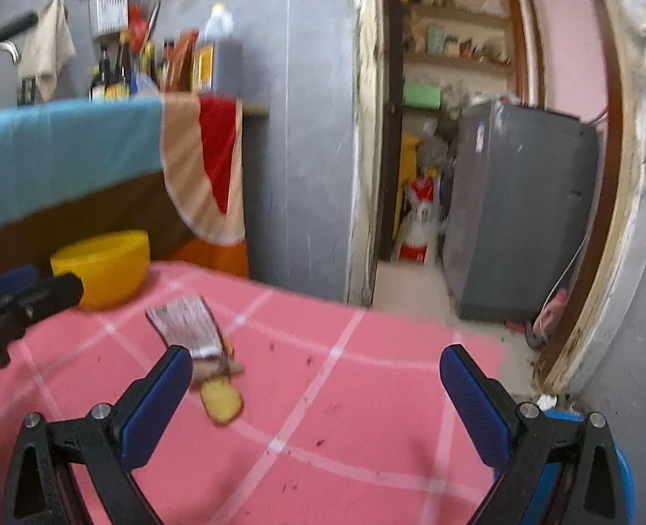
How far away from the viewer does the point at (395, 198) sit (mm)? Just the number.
1391

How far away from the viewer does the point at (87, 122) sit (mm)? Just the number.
213

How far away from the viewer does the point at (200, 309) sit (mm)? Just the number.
209

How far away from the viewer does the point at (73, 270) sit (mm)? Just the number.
209

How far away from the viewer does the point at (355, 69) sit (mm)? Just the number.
501

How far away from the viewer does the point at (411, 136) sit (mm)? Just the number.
1333

